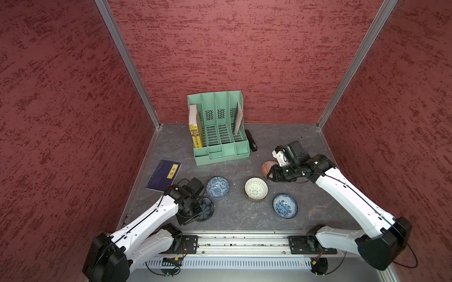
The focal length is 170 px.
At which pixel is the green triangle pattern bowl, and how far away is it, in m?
(256, 188), 0.884 m
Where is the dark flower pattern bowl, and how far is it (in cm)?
(206, 205), 84.4 cm
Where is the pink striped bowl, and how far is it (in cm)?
(261, 200), 81.7 cm
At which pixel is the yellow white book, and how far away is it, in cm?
(192, 109), 93.3 cm
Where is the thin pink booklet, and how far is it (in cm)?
(240, 112), 104.0 cm
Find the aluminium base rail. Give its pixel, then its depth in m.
(209, 245), 0.768 m
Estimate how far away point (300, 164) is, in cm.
56.7
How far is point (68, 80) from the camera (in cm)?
58.7
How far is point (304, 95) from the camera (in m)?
1.086
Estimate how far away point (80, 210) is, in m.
0.635
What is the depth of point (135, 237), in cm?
43.6
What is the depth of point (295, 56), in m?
0.894
